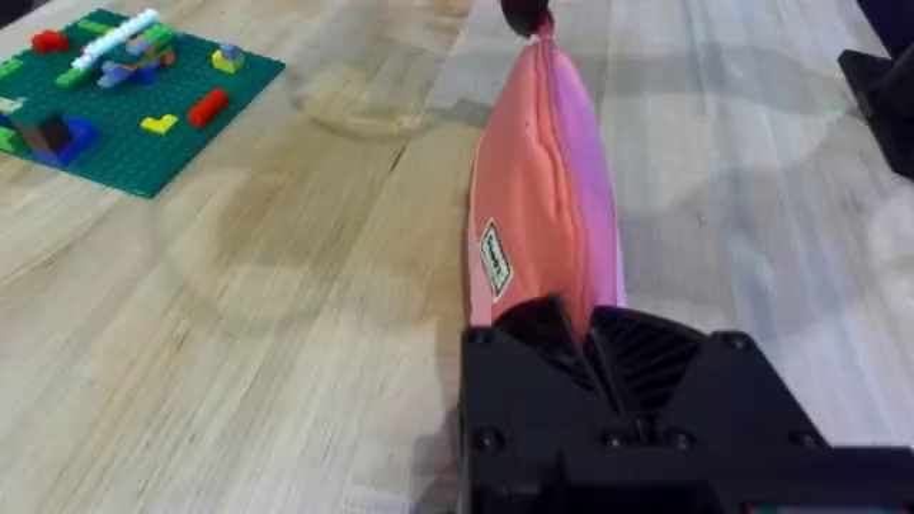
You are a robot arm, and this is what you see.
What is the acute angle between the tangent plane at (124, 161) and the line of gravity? 86°
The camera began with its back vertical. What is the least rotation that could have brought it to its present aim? 50°
